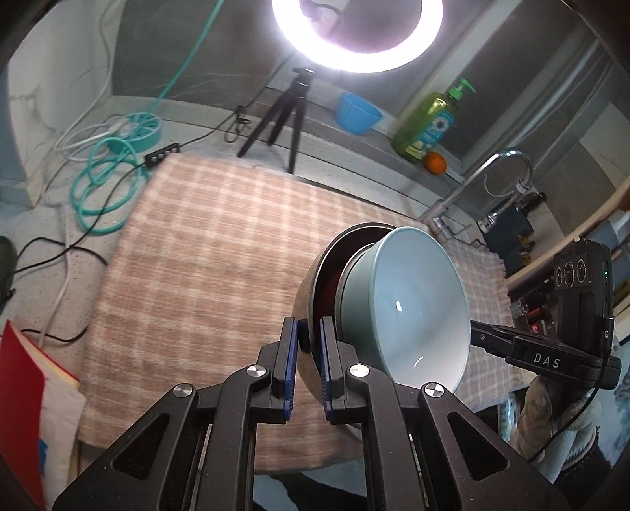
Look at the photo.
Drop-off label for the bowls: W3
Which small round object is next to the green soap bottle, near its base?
An orange fruit-like ball

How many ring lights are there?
One

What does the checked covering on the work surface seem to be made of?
Fabric

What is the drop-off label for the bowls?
W3

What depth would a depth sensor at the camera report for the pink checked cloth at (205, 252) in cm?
26.8 cm

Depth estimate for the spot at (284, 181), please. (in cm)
39.4 cm

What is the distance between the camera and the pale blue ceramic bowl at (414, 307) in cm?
14.5 cm

